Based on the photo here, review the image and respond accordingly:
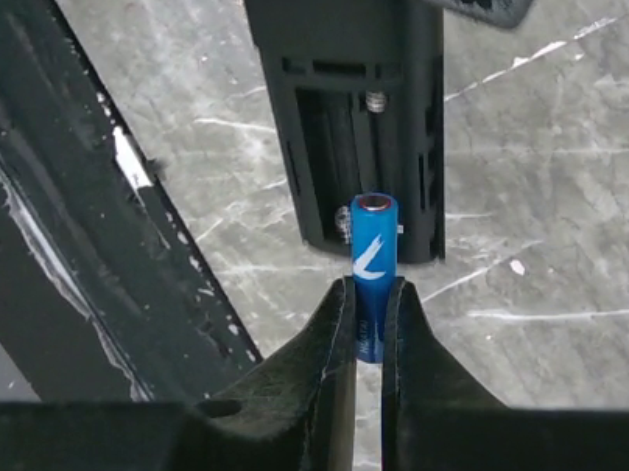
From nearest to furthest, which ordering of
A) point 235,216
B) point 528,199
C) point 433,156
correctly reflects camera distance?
1. point 433,156
2. point 528,199
3. point 235,216

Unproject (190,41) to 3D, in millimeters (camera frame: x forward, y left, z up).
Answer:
(274, 53, 85)

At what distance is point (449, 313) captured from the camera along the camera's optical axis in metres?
0.288

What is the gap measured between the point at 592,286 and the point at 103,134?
0.236 m

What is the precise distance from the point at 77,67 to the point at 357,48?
0.210m

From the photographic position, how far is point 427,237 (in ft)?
0.480

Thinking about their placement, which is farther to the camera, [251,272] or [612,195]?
[251,272]

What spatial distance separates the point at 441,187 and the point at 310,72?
0.041m

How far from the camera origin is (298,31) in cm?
11.9

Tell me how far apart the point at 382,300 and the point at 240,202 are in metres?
0.172

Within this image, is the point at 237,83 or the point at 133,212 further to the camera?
the point at 133,212

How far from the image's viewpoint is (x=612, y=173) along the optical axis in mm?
253

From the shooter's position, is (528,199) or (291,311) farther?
(291,311)

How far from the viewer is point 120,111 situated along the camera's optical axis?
0.953ft

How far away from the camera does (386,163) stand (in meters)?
0.136

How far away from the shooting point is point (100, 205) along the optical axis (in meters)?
0.305

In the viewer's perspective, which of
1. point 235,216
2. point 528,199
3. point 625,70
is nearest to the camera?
point 625,70

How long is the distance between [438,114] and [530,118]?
14.6 cm

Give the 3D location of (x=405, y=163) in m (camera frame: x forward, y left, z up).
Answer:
(0.133, -0.020, 0.016)

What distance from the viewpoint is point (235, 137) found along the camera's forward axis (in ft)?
0.929

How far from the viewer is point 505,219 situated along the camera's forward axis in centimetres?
26.9

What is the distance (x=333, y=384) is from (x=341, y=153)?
0.224 feet

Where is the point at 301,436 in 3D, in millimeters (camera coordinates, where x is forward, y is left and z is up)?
(60, 1, -19)
